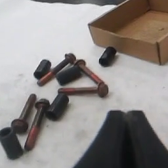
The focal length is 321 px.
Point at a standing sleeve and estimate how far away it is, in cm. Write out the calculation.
Position in the image: (10, 142)
Opposite edges: (3, 128), (16, 158)
Apparent span = sqrt((16 - 3)**2 + (158 - 128)**2) = 33 px
Physical span ~ 3.6 cm
Depth = focal length * physical span / apparent span = 321 * 3.6 / 33 = 35.0 cm
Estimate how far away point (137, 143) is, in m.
0.091
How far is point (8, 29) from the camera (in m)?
0.675
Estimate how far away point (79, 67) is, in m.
0.476
